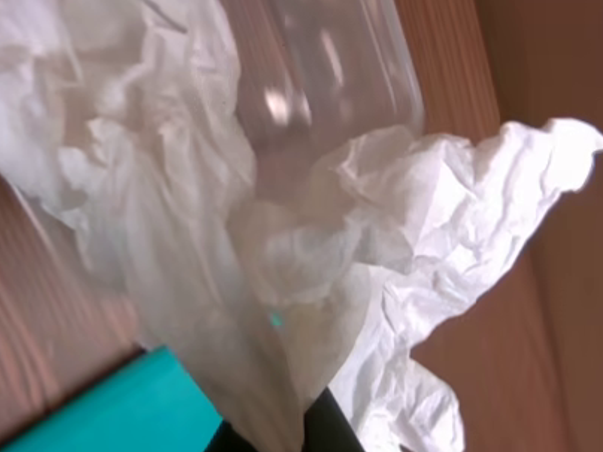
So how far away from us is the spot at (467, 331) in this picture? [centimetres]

41.9 centimetres

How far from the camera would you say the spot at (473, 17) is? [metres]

0.380 metres

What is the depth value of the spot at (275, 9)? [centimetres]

31.0 centimetres

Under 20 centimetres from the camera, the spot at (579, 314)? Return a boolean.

false

